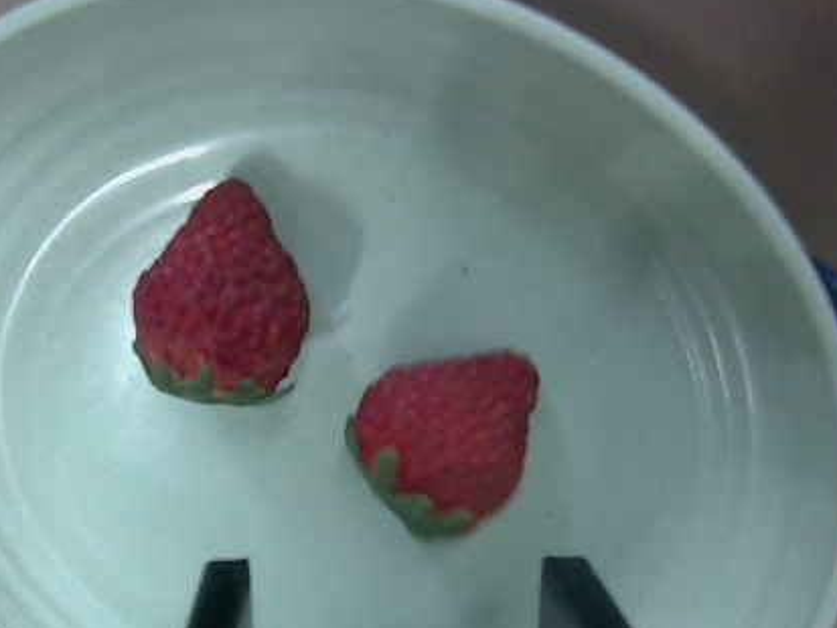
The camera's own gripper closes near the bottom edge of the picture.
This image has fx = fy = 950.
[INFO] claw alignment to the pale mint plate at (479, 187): 13 mm right, 69 mm up
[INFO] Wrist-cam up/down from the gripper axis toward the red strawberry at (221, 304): Up
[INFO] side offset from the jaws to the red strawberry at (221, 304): 30 mm left
